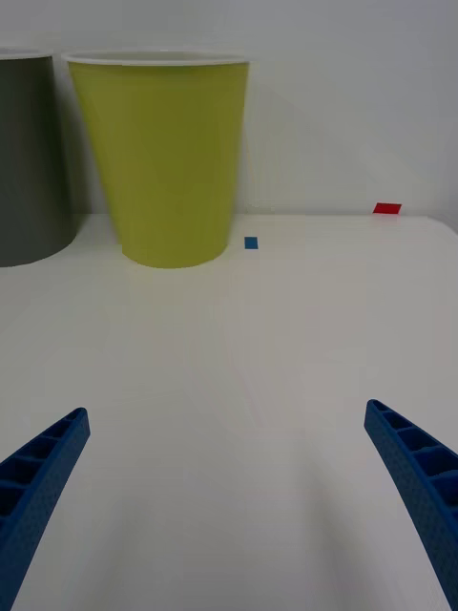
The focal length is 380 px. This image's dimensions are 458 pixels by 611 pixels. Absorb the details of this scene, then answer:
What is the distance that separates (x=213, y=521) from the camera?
0.788 feet

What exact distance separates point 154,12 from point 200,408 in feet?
1.546

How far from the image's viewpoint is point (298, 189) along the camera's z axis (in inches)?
24.10

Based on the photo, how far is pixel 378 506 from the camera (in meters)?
0.249

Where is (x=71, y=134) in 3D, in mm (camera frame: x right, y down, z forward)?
(-229, -251, 541)

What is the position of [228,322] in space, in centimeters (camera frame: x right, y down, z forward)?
(0.1, 1.7, 40.2)

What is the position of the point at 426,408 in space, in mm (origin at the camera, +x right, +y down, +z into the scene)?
(169, 86, 315)

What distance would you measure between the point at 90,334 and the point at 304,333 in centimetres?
22.1

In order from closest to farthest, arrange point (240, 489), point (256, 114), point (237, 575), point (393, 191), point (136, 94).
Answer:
point (237, 575) → point (240, 489) → point (136, 94) → point (256, 114) → point (393, 191)

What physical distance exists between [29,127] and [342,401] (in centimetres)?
42.7

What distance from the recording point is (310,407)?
31.4 cm

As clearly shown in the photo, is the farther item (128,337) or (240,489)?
(128,337)

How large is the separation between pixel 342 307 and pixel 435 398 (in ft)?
0.457

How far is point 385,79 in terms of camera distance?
0.510m

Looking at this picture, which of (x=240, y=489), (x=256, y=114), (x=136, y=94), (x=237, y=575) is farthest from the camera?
(x=256, y=114)

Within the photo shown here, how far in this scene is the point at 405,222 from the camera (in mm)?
624

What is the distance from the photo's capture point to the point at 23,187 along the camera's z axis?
0.434 m

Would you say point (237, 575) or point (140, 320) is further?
point (140, 320)

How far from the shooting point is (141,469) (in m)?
0.267

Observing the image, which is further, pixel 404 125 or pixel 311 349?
pixel 404 125

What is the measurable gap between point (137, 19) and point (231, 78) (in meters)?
0.192

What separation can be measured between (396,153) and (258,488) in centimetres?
54.3

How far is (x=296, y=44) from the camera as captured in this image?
48.0 cm
